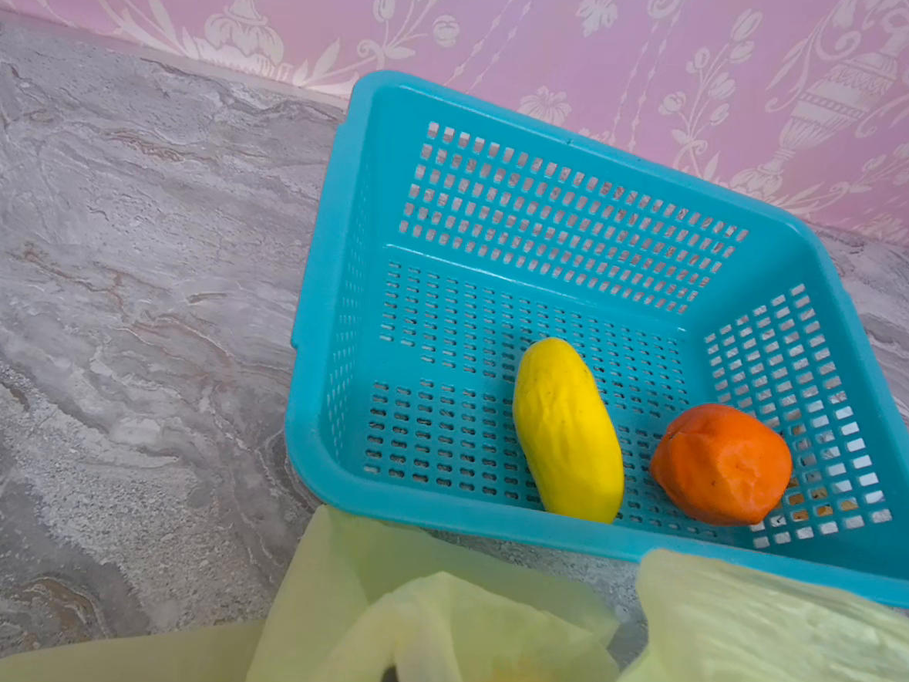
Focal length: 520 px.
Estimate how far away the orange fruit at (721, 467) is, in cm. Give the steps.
True span ≈ 6.9 cm
Endpoints: (694, 518), (750, 415)
Span in the image = √((750 − 694)² + (518 − 415)²) = 117 px
Depth = focal length × true span / span in the image = 520 × 6.9 / 117 = 30.7 cm
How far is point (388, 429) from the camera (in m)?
0.327
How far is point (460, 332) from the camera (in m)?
0.380
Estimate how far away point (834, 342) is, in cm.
34.6
